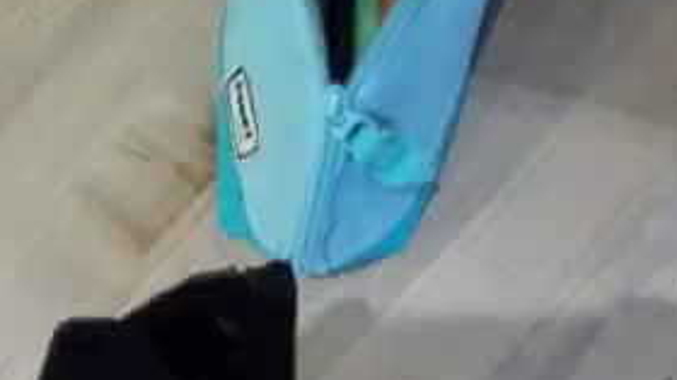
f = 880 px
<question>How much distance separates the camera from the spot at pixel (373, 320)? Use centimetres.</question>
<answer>35.2 centimetres</answer>
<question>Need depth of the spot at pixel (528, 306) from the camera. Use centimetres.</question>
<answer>34.5 centimetres</answer>
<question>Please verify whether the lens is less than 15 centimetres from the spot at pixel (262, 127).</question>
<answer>No</answer>
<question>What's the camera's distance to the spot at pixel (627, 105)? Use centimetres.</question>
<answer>35.7 centimetres</answer>
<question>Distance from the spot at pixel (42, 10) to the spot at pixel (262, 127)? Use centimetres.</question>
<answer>15.3 centimetres</answer>
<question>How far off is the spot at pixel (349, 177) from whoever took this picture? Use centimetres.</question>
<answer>28.8 centimetres</answer>
